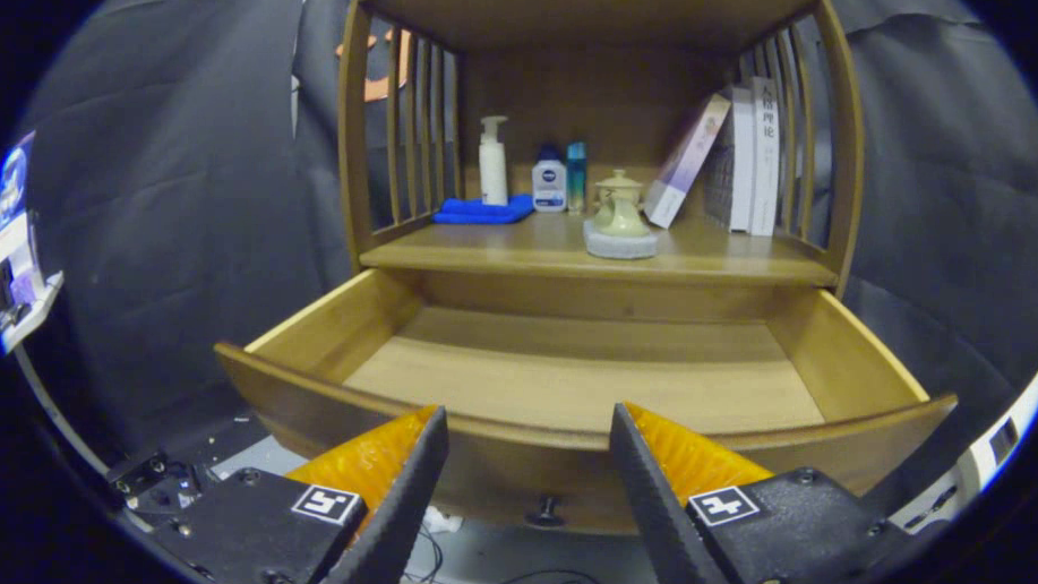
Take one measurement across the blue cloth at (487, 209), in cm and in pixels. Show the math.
Actual size: about 16.1 cm
Opposite edges: (435, 213), (533, 207)
Apparent size = sqrt((533 - 435)^2 + (213 - 207)^2) = 98 px
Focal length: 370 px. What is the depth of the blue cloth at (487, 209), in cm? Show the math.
Distance = focal length * actual size / apparent size = 370 * 16.1 / 98 = 60.8 cm
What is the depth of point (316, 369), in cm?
29.6
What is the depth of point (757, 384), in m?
0.31
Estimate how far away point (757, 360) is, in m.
0.35
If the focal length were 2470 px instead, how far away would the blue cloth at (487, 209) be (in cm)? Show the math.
Distance = focal length * actual size / apparent size = 2470 * 16.1 / 98 = 405.8 cm
